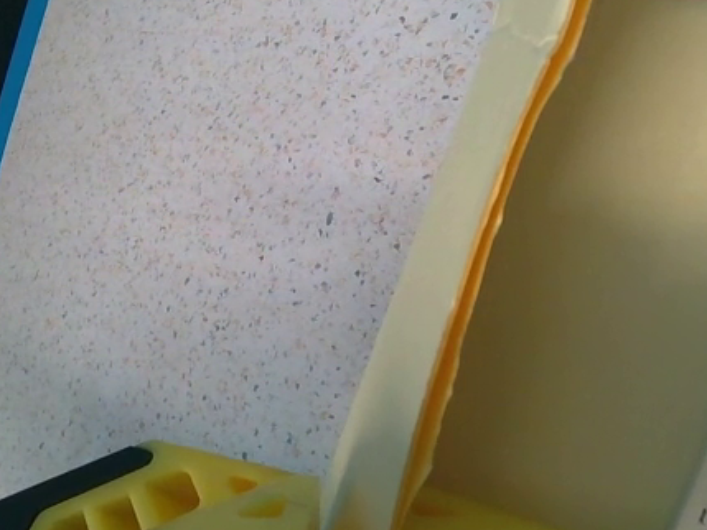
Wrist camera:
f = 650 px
Operator: In terms of distance from the camera, does the paper box at x=632, y=278 exceed pixel x=12, y=86? Yes or no?
Robot: no
Operator: Looking at this photo, what's the depth of pixel x=182, y=246? In centimeters, please. Reply in plain English.
Robot: In camera coordinates, pixel x=182, y=246 has a depth of 33.0 cm.
Operator: Is pixel x=485, y=404 or is pixel x=432, y=46 the farther one from the camera? Reply in plain English.
Robot: In this photo, of pixel x=485, y=404 and pixel x=432, y=46, the more distant one is pixel x=432, y=46.
Operator: Estimate how far from the lens pixel x=150, y=35 is. In centimeters, please. Reply in plain English.
Robot: The picture puts pixel x=150, y=35 at a depth of 40.3 cm.
Operator: Tell me the distance from the camera to pixel x=98, y=147. In centimeters, please. Reply in plain English.
Robot: Pixel x=98, y=147 lies at roughly 41.8 cm from the camera.
Operator: Report the depth value at pixel x=633, y=305. In centimeters, please. Reply in plain English.
Robot: Pixel x=633, y=305 appears at a camera distance of 8.7 cm.
